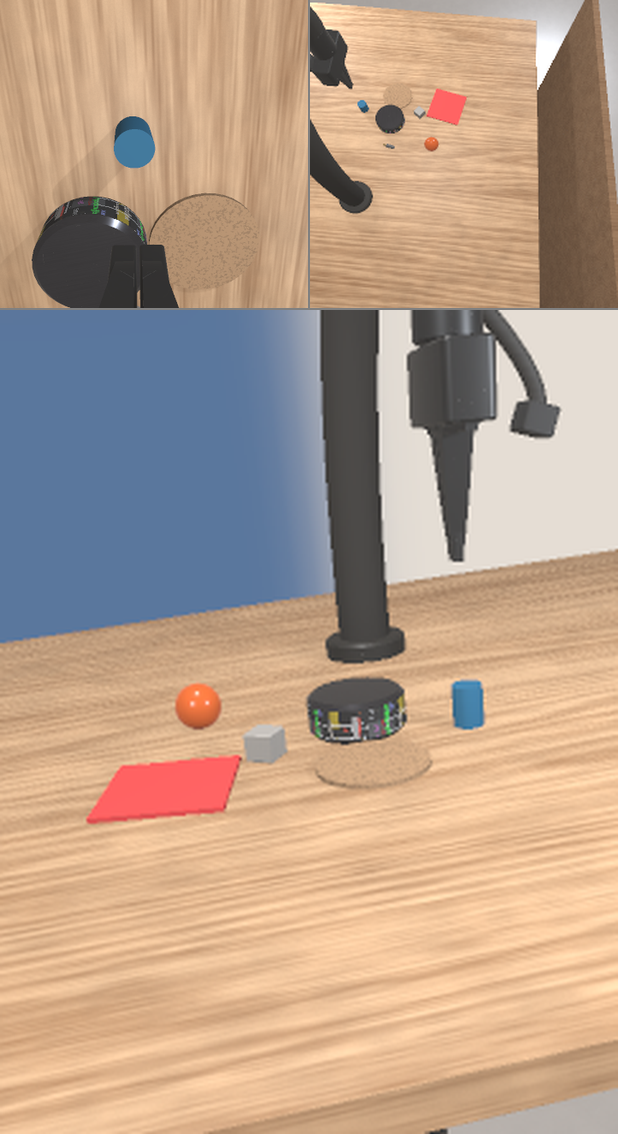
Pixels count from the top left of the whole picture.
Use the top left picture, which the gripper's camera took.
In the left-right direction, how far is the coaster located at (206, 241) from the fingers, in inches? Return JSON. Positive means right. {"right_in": 2.3}
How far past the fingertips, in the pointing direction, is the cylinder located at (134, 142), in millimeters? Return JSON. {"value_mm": 104}
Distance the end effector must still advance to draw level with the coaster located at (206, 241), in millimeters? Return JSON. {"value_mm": 141}
